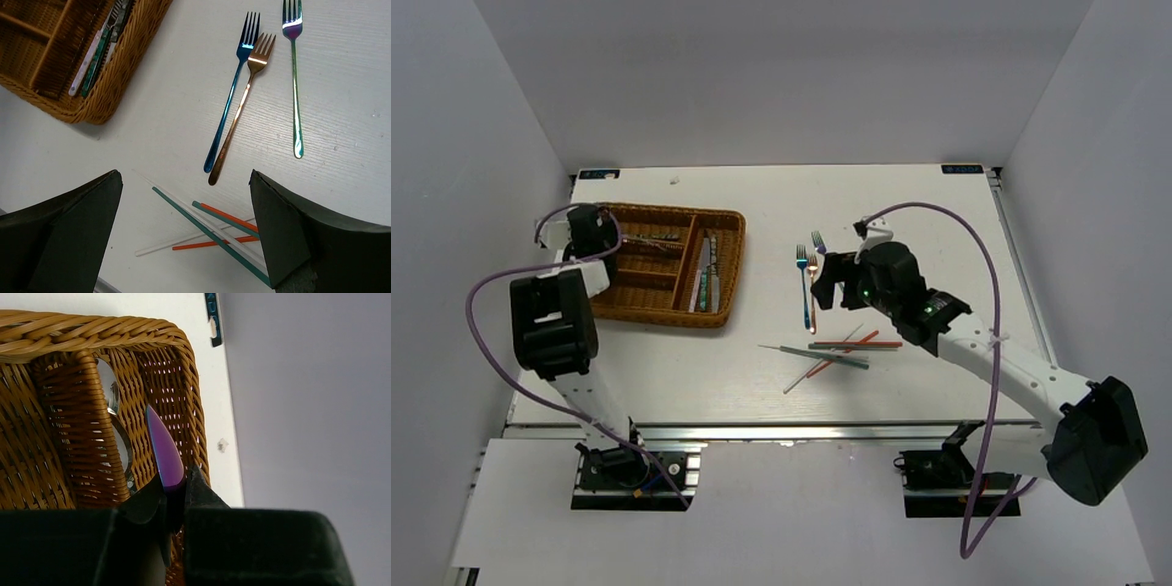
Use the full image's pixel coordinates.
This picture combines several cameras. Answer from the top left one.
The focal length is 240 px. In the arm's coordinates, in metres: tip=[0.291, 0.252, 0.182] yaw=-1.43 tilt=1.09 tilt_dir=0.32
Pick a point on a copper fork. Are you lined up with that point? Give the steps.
Copper fork: at (238, 115)
Going straight down, the gripper lands at: (234, 185)
Error right in the picture ≈ 0.009 m
Error up in the picture ≈ 0.089 m
Picture right, in the arm's axes = (cos(yaw), sin(yaw)) = (cos(-1.43), sin(-1.43)) = (0.140, -0.990)
Picture up, in the arm's axes = (-sin(yaw), cos(yaw)) = (0.990, 0.140)
Move = error right × picture right + error up × picture up = 0.009 × (0.140, -0.990) + 0.089 × (0.990, 0.140) = (0.089, 0.004) m
Goal = tip + move = (0.291, 0.252) + (0.089, 0.004) = (0.380, 0.256) m
Length of the move = √(0.089² + 0.004²) = 0.089 m
Lined up (within 0.02 m)? 0.089 ≥ 0.02, so no
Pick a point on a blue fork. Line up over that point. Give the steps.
Blue fork: at (229, 101)
Going straight down, the gripper lands at: (234, 185)
Error right in the picture ≈ -0.002 m
Error up in the picture ≈ 0.108 m
Picture right, in the arm's axes = (cos(yaw), sin(yaw)) = (cos(-1.43), sin(-1.43)) = (0.140, -0.990)
Picture up, in the arm's axes = (-sin(yaw), cos(yaw)) = (0.990, 0.140)
Move = error right × picture right + error up × picture up = -0.002 × (0.140, -0.990) + 0.108 × (0.990, 0.140) = (0.107, 0.017) m
Goal = tip + move = (0.291, 0.252) + (0.107, 0.017) = (0.398, 0.269) m
Length of the move = √(0.107² + 0.017²) = 0.108 m
Already lined up (within 0.02 m)? 0.108 ≥ 0.02, so no
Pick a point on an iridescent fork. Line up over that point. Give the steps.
Iridescent fork: at (296, 86)
Going straight down, the gripper lands at: (234, 185)
Error right in the picture ≈ 0.080 m
Error up in the picture ≈ 0.119 m
Picture right, in the arm's axes = (cos(yaw), sin(yaw)) = (cos(-1.43), sin(-1.43)) = (0.140, -0.990)
Picture up, in the arm's axes = (-sin(yaw), cos(yaw)) = (0.990, 0.140)
Move = error right × picture right + error up × picture up = 0.080 × (0.140, -0.990) + 0.119 × (0.990, 0.140) = (0.129, -0.063) m
Goal = tip + move = (0.291, 0.252) + (0.129, -0.063) = (0.420, 0.189) m
Length of the move = √(0.129² + (-0.063)²) = 0.144 m
Already lined up (within 0.02 m)? 0.144 ≥ 0.02, so no
